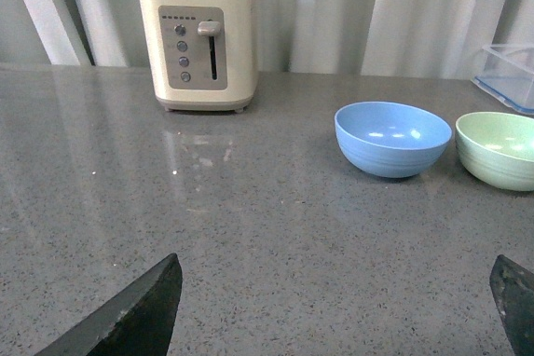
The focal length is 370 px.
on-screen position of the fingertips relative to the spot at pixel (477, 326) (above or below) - above
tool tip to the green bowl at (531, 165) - 35.6 centimeters
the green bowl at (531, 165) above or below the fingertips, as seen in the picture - above
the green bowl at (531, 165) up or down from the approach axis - down
